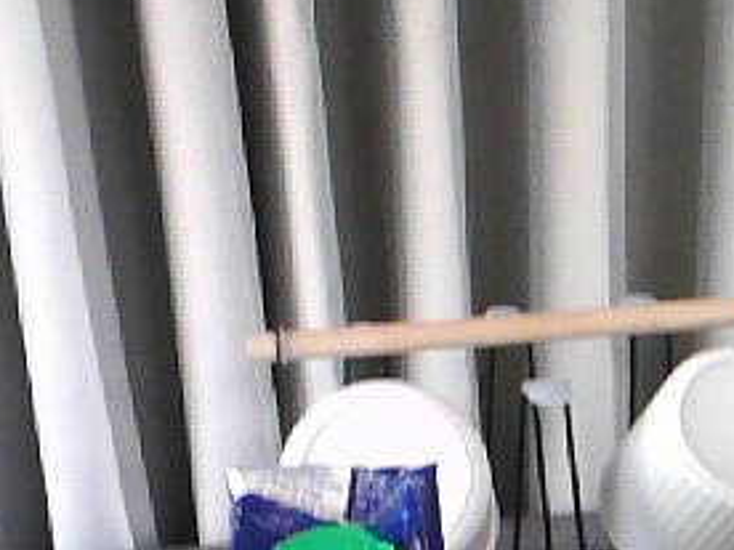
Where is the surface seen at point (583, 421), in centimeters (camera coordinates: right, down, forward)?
(12.3, 8.3, 73.3)

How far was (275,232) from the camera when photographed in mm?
701

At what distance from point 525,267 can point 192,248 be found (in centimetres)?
19.2

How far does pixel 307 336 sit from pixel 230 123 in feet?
0.507

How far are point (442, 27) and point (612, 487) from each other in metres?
0.254

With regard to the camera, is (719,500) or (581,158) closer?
(719,500)

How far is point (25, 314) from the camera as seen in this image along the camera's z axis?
0.715 metres

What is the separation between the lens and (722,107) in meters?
0.724

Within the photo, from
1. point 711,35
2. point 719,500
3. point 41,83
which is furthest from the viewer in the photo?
point 711,35

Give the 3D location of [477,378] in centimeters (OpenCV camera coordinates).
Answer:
(6.1, 5.7, 71.5)

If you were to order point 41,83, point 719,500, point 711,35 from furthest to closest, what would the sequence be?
point 711,35 → point 41,83 → point 719,500

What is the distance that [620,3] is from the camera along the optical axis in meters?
0.682

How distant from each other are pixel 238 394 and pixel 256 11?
0.677 feet

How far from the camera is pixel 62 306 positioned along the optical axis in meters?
0.708

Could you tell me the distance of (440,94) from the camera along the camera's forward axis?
0.687 meters

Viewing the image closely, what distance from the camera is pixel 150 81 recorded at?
2.248ft

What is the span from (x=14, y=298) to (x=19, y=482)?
0.366 ft

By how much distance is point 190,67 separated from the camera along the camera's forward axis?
671 millimetres

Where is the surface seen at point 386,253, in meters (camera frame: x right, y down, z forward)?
(0.011, -0.012, 0.739)

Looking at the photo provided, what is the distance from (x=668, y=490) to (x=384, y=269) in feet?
0.848

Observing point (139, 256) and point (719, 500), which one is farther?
point (139, 256)

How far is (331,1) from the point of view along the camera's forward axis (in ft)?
2.255

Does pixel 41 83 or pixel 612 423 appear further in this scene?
pixel 612 423
